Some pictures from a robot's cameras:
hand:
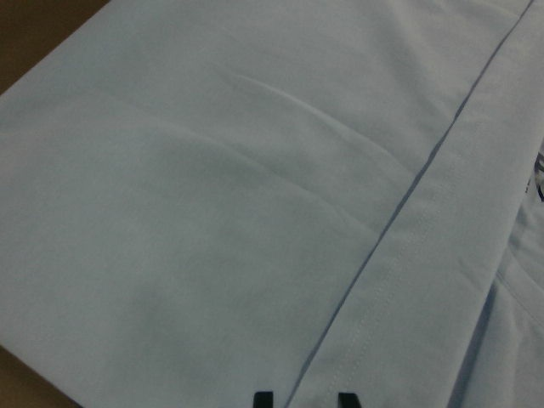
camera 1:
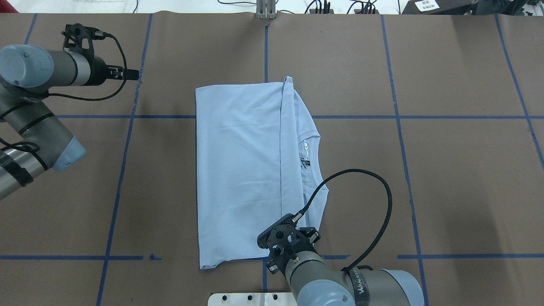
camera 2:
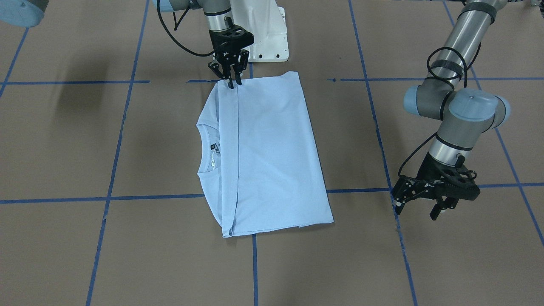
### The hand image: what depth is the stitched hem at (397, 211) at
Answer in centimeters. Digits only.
22.4

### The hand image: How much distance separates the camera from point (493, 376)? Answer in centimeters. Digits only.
19.3

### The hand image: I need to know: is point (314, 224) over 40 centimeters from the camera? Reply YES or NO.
NO

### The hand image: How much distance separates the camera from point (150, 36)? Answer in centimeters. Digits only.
25.2

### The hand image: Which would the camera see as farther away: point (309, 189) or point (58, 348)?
point (309, 189)

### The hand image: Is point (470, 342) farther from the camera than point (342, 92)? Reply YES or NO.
NO

